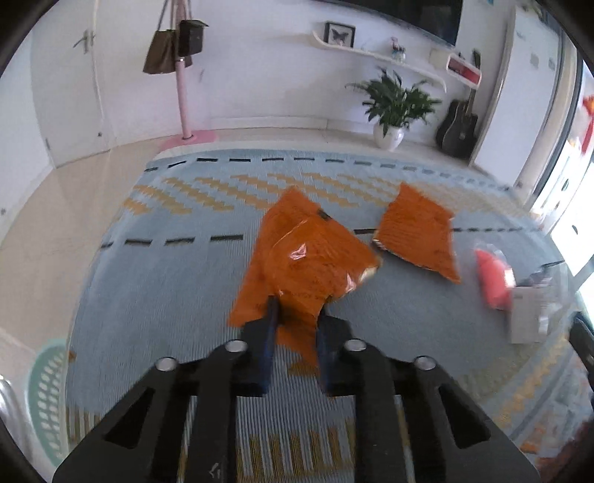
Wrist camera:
### Is the point at (x=181, y=133) nearer the camera than the point at (x=116, y=253), or is it the reverse?
The point at (x=116, y=253).

### Tell me the distance from the viewpoint to the point at (x=473, y=255). Give it in cm.
Approximately 17.4 cm.

### The point at (x=147, y=323) vs the point at (x=340, y=88), which is nearer the lens?
The point at (x=147, y=323).

### the depth at the point at (x=258, y=119), in cm?
Approximately 126.8 cm.

### The point at (x=327, y=268) is less than 5 cm from camera, true? Write 1 for yes and 0 for no.
0

